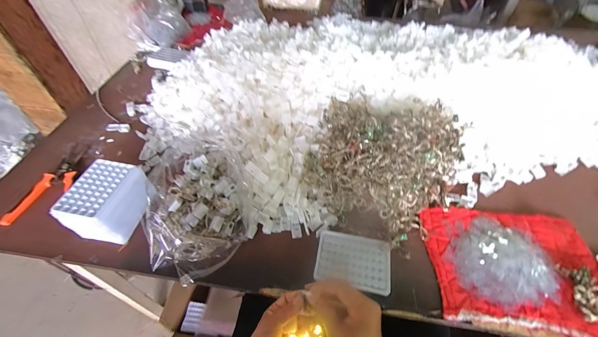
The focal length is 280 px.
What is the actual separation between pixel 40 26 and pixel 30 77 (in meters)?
0.22

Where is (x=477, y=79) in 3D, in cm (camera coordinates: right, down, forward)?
(43.7, -21.7, 67.6)

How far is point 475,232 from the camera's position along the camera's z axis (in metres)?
0.54

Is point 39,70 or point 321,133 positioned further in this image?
point 39,70

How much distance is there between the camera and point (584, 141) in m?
0.68

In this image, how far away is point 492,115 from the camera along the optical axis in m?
0.67

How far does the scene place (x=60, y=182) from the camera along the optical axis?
628 millimetres

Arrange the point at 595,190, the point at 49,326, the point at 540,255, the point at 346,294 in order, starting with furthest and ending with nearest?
the point at 49,326
the point at 595,190
the point at 540,255
the point at 346,294

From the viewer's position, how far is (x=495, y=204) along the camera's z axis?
596mm

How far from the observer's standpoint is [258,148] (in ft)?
1.94

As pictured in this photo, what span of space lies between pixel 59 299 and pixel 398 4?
2.77 meters

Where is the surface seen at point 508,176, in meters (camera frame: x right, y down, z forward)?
(0.483, 0.018, 0.636)

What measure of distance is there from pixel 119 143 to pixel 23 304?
0.97 m

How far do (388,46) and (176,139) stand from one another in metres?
0.69

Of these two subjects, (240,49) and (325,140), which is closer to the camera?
(325,140)

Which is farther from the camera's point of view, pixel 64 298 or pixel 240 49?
pixel 64 298

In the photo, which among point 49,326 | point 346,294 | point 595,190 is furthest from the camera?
point 49,326

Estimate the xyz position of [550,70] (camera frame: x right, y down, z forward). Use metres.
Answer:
(0.602, -0.233, 0.662)

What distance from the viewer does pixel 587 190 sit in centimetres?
62.2

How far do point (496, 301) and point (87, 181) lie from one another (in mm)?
754

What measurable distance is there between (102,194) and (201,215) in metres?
0.17

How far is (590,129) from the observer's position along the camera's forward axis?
2.257 ft

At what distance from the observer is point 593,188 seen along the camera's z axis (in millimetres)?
624
